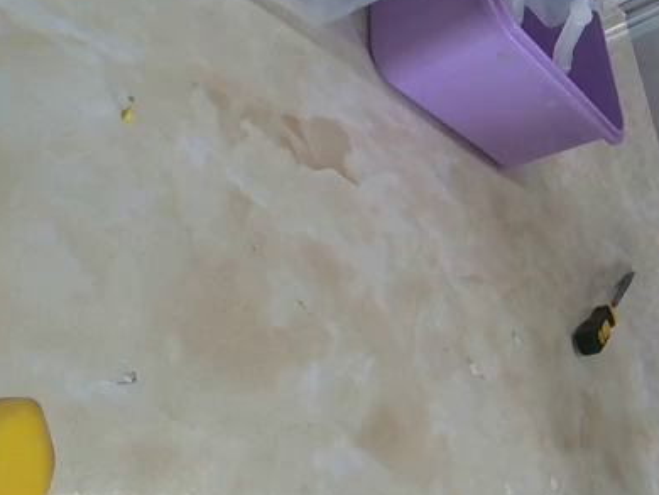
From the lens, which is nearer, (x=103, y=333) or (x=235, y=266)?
(x=103, y=333)

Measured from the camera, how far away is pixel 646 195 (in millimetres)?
641

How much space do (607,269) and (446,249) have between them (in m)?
0.227

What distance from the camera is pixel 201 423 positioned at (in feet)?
0.641

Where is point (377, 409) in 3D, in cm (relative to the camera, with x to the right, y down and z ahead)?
(1.8, 6.0, 25.3)

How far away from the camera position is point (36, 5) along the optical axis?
0.623 feet

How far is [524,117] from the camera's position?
337 mm

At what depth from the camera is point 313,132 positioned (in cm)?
26.9

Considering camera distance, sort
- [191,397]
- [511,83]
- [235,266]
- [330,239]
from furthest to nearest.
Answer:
[511,83], [330,239], [235,266], [191,397]

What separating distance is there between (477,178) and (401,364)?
141 mm

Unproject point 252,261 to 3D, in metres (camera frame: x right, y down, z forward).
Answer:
(-0.025, 0.004, 0.226)

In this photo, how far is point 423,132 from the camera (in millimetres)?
337

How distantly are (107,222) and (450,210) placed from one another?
0.628 ft

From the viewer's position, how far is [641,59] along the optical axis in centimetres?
85.1

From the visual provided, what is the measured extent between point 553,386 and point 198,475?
0.786 ft

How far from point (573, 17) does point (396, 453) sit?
0.201 meters

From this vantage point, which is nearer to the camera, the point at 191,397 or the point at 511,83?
the point at 191,397

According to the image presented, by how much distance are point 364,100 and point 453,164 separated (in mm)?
74

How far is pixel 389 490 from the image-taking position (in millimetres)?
246

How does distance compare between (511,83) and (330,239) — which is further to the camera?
(511,83)

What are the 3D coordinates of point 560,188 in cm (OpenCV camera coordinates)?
(16.5, -4.2, 46.3)

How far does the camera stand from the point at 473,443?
29.4cm

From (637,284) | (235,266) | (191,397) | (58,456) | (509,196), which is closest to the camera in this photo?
(58,456)
